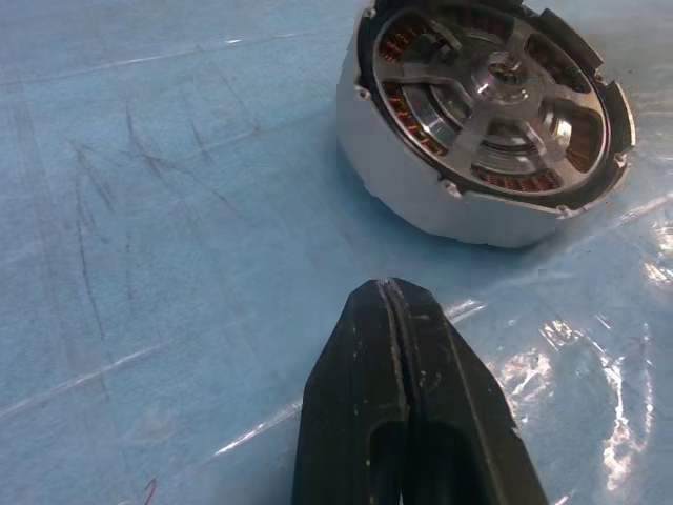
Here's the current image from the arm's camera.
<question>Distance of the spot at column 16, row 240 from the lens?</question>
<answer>5.0 inches</answer>
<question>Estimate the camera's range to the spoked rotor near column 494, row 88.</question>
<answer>4.8 inches</answer>
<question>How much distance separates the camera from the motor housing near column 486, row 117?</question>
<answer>4.7 inches</answer>
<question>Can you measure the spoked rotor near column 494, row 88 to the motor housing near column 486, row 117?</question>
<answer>0.4 inches</answer>
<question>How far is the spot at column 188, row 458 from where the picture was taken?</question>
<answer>3.7 inches</answer>
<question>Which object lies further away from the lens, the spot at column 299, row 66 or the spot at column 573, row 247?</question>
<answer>The spot at column 299, row 66</answer>
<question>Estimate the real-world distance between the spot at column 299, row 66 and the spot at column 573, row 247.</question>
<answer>5.6 inches</answer>
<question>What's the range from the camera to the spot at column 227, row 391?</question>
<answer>4.1 inches</answer>
